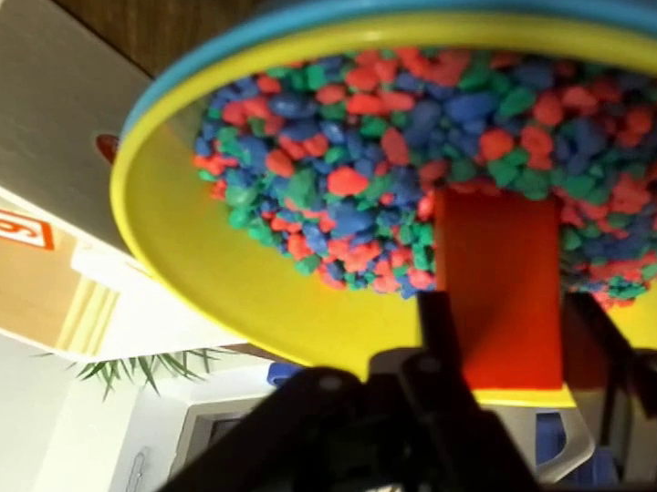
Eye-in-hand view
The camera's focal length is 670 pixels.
depth from camera for the point at (x=561, y=15)
[1] 24.3 in
[2] 6.9 in
[3] 13.0 in
[4] 3.7 in
4

What's the range from the camera to the point at (x=30, y=43)?
[1] 2.6 in
[2] 7.9 in
[3] 4.5 in
[4] 13.7 in
2

what is distance of the point at (x=320, y=43) to the camera
[1] 2.6 in
[2] 4.0 in
2

quick check: the point at (x=332, y=91) or the point at (x=226, y=26) closer to cam?
[1] the point at (x=332, y=91)
[2] the point at (x=226, y=26)
1

How far off is the point at (x=290, y=348) from whoever took this picture?
[1] 13.2 in
[2] 9.2 in
2

how far apart the point at (x=503, y=273) and the point at (x=290, y=348)
[1] 2.0 in
[2] 3.7 in
2

